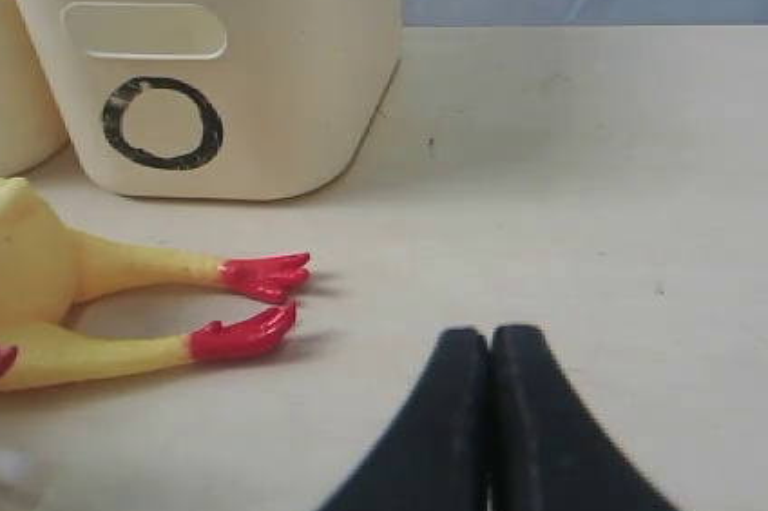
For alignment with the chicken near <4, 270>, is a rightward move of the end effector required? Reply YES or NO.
NO
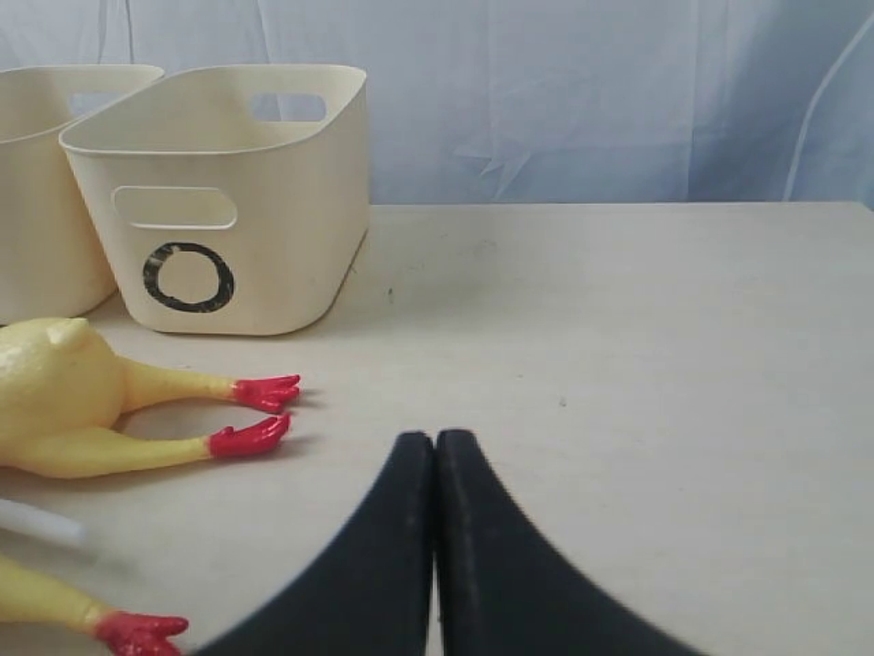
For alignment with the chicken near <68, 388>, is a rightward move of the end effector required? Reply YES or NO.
NO
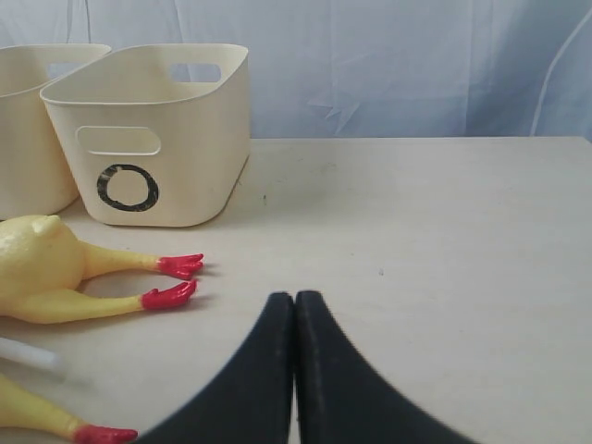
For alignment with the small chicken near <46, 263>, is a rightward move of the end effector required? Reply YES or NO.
NO
